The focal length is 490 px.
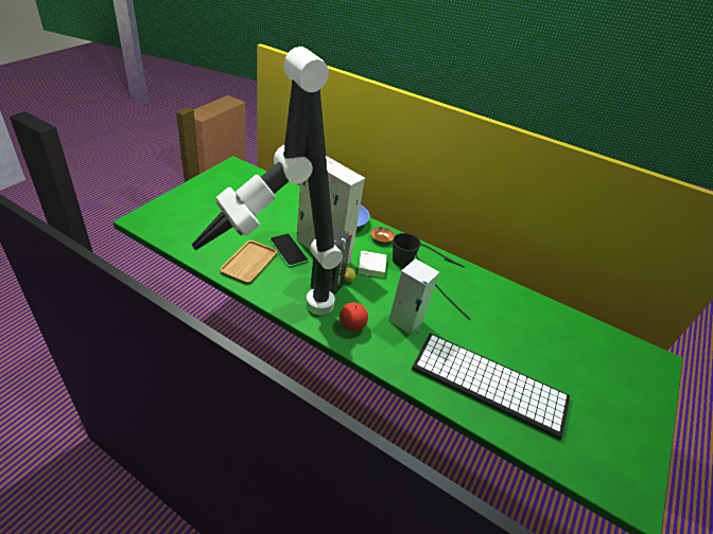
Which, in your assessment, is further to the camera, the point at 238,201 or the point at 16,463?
the point at 16,463

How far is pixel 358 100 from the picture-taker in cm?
165.0

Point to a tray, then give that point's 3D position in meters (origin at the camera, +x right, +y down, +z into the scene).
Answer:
[248,262], at (-0.320, -0.015, 1.424)

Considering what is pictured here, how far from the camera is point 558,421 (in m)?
1.15

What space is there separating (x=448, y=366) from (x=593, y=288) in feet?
2.13

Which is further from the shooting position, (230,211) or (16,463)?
(16,463)

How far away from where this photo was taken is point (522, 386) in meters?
1.21

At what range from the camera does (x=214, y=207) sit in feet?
5.28

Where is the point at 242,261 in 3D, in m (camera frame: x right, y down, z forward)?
(-0.339, -0.018, 1.424)

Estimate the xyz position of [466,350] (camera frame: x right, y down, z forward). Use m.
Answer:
(0.278, 0.212, 1.273)

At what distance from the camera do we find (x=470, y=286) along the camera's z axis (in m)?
1.48

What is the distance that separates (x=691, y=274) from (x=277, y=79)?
4.742 ft

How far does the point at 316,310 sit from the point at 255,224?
1.376ft

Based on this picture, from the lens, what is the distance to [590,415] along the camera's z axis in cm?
119.3

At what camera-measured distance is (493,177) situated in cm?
155.4

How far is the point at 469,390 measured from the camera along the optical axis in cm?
118.0

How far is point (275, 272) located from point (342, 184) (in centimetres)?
33.2

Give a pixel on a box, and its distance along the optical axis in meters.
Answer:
[413, 296], 1.228 meters

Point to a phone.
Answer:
[289,250]

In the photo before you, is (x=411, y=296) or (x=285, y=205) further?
(x=285, y=205)
